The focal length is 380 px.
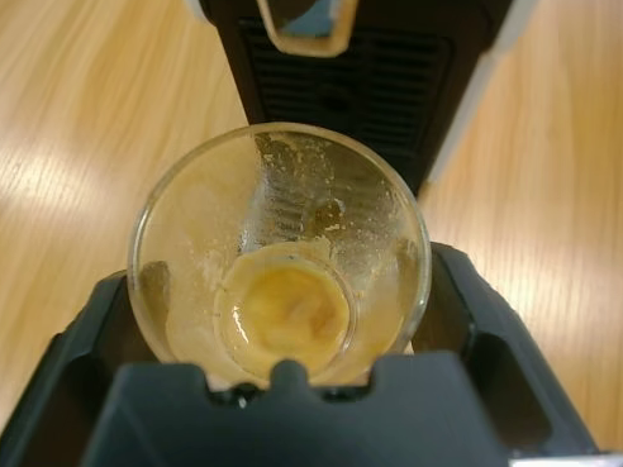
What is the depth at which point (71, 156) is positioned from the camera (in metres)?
0.259

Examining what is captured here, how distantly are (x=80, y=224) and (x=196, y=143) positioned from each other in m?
0.093

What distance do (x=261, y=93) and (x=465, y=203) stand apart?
0.135 meters

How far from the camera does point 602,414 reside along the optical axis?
0.179 m

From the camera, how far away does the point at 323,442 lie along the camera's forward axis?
0.045m

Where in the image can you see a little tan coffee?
(285, 310)

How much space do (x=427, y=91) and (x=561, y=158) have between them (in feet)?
0.461

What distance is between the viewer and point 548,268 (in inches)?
8.26

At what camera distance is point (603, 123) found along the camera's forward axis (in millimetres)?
244

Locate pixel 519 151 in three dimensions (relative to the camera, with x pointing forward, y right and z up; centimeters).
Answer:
(24.0, 12.2, 4.7)

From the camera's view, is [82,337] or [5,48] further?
[5,48]

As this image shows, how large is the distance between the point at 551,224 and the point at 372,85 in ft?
0.466

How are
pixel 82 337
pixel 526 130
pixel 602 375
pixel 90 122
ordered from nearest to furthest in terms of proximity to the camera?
pixel 82 337
pixel 602 375
pixel 526 130
pixel 90 122

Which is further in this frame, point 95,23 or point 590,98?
point 95,23

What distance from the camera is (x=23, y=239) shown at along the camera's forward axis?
23.4 cm

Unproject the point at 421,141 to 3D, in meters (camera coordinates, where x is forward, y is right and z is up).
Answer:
(0.167, 0.045, 0.038)

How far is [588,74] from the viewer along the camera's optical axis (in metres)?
0.259

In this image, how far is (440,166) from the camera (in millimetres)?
210
